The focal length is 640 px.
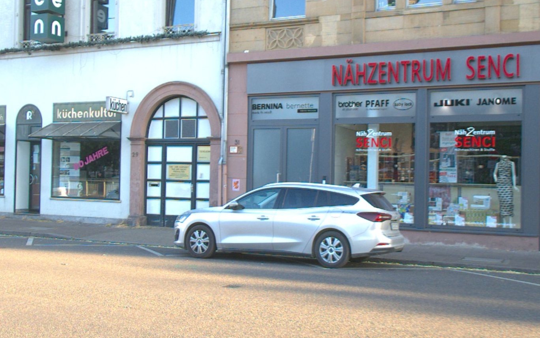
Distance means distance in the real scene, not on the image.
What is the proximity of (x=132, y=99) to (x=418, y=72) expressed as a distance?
8.40 m

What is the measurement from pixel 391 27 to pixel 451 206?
441 centimetres

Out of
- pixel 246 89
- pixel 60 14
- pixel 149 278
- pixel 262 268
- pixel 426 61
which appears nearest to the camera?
pixel 149 278

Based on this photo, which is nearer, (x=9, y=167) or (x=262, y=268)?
(x=262, y=268)

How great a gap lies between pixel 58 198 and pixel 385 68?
11.0 m

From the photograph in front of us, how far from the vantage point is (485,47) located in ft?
47.8

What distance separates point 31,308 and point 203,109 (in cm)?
1119

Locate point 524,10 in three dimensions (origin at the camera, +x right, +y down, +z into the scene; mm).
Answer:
(5701, -3384, 14301)

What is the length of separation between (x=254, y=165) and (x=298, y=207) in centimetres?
550

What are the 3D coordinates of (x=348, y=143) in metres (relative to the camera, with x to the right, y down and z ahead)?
(2.23, -0.67, 18.11)

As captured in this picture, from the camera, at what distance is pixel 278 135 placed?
55.1 ft

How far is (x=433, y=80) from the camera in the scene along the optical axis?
49.2 ft

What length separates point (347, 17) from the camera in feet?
52.6

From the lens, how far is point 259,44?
17020mm

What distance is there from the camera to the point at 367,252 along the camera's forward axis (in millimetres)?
11145

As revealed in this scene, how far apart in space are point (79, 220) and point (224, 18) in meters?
7.43

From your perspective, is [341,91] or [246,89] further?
[246,89]

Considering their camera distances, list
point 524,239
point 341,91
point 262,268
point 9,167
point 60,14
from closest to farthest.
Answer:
1. point 262,268
2. point 524,239
3. point 341,91
4. point 60,14
5. point 9,167

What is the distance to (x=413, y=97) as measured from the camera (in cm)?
1540

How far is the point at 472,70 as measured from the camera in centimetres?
1464

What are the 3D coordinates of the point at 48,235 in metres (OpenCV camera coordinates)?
(-5.85, 1.66, 16.76)

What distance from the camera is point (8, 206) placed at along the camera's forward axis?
20.8m

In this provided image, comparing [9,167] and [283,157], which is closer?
[283,157]
